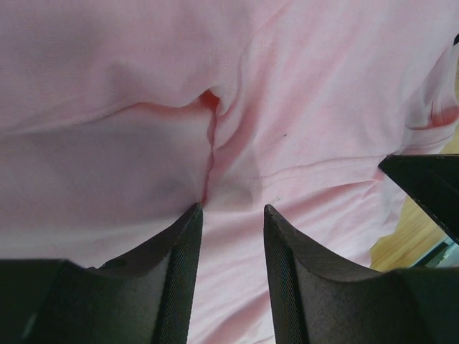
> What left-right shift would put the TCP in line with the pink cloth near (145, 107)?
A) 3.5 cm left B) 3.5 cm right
A
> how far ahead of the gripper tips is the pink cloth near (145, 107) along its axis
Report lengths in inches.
0.5 in
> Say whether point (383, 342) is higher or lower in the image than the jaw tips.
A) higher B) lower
B
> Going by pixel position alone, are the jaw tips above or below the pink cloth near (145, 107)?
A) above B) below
B
